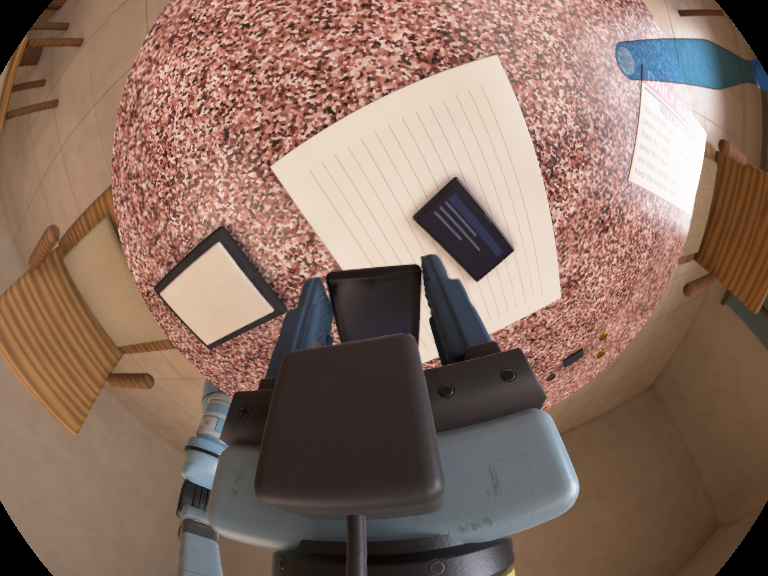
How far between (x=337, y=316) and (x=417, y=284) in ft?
0.172

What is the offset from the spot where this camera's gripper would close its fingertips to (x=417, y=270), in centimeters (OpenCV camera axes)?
(2.4, -0.8, -1.2)

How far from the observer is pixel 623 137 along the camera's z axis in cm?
24.2

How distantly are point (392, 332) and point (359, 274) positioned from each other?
0.049m

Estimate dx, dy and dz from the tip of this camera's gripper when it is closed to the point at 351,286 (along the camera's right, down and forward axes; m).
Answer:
(-0.012, 0.001, -0.010)

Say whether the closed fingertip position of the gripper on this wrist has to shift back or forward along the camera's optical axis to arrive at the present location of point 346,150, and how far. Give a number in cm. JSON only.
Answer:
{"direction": "forward", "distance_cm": 10.7}

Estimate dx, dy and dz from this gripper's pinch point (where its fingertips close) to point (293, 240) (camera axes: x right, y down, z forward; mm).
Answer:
(-111, -60, 166)

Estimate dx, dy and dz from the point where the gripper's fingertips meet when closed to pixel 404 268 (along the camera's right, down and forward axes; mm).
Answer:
(17, -9, -12)

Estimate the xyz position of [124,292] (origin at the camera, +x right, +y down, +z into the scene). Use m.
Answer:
(-0.879, 0.015, 0.588)

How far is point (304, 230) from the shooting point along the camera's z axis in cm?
31.8

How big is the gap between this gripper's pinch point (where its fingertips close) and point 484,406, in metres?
0.109

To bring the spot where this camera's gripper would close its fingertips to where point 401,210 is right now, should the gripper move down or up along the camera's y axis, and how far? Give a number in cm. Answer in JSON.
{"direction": "up", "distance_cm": 9.2}

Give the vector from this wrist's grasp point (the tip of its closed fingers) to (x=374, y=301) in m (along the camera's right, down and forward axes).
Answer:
(0.000, 0.009, -0.003)

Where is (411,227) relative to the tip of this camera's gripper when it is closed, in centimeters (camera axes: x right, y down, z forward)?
(4.0, -7.4, 16.4)

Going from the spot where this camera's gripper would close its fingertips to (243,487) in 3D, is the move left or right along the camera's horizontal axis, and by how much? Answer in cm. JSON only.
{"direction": "left", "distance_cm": 3.0}

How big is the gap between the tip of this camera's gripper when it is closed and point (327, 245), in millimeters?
190

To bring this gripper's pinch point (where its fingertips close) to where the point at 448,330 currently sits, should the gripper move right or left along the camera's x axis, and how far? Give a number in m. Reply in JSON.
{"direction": "right", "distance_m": 0.030}

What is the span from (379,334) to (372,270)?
0.048m

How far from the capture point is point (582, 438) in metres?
2.656

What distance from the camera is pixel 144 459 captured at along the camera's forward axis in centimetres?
202.9
